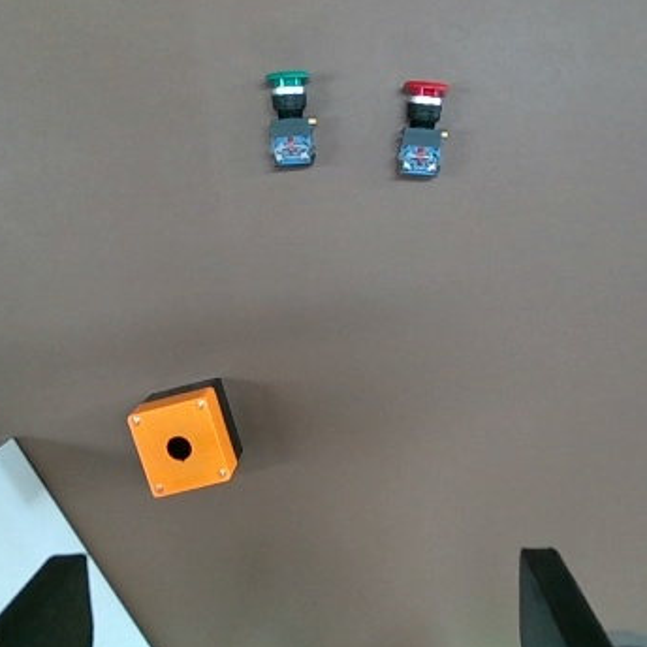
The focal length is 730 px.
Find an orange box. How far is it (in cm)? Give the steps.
Pixel: (185, 431)
Opposite edges: (138, 453), (234, 425)
Apparent span = sqrt((234 - 138)^2 + (453 - 425)^2) = 100 px
Real span ≈ 8.5 cm
Depth = focal length * real span / apparent span = 730 * 8.5 / 100 = 62.0 cm
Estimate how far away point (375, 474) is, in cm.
68.9
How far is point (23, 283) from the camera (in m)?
0.669
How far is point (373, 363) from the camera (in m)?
0.670
